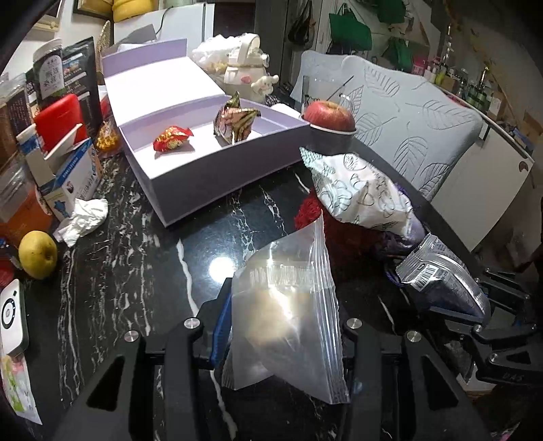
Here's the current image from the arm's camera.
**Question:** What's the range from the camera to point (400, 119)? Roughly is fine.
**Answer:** 15 in.

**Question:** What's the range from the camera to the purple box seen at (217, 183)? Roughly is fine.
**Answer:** 8 in.

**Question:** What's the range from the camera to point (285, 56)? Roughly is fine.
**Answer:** 86 in.

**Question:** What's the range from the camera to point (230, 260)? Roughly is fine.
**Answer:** 7 in.

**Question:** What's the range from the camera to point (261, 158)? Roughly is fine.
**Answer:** 9 in.

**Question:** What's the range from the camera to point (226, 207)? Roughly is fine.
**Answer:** 9 in.

